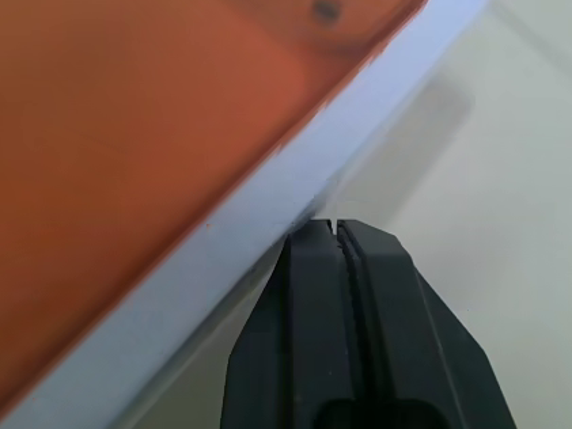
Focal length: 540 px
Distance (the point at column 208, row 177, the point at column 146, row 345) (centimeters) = 3.2
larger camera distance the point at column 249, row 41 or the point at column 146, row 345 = point at column 249, row 41
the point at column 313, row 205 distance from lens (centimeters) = 8.7
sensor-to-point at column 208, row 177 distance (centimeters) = 9.2
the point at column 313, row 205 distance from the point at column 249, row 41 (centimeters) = 4.1
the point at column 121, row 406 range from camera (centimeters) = 6.7
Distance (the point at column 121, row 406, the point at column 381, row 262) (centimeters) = 3.8
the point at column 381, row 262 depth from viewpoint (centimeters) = 7.2
